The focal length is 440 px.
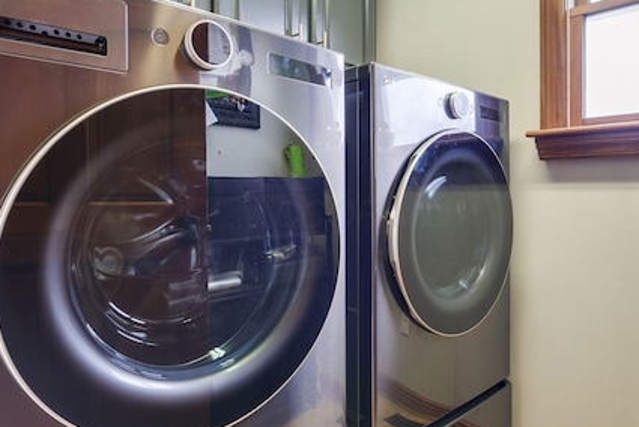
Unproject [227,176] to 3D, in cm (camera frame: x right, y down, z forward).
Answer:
(-16, -7, 83)

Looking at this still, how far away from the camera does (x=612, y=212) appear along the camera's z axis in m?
1.25

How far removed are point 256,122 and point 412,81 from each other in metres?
0.47

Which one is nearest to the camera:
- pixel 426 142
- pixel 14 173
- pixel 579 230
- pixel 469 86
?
pixel 14 173

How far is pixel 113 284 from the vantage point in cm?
74

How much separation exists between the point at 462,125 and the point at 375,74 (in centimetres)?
36

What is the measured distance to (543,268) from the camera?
4.64ft

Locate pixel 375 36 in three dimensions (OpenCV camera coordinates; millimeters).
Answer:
(234, -722, 1794)

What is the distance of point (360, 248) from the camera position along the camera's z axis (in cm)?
107

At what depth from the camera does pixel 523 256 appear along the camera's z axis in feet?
4.81

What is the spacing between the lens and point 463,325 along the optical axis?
1.22 m

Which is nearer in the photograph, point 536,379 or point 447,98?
point 447,98

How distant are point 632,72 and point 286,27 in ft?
3.61

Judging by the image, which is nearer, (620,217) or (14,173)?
(14,173)

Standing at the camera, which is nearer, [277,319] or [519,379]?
[277,319]

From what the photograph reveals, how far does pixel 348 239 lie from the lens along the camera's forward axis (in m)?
1.08

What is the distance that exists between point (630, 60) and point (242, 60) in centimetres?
121

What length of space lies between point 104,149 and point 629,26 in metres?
1.49

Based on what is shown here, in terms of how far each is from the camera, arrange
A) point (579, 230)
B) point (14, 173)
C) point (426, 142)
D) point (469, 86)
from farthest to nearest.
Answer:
point (469, 86) > point (579, 230) > point (426, 142) > point (14, 173)

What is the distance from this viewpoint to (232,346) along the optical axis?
0.85 m

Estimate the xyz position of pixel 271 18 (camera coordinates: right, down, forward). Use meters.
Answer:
(-0.14, -0.60, 1.40)

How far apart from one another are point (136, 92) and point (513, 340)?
4.55 feet

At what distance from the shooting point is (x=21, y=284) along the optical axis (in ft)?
2.10
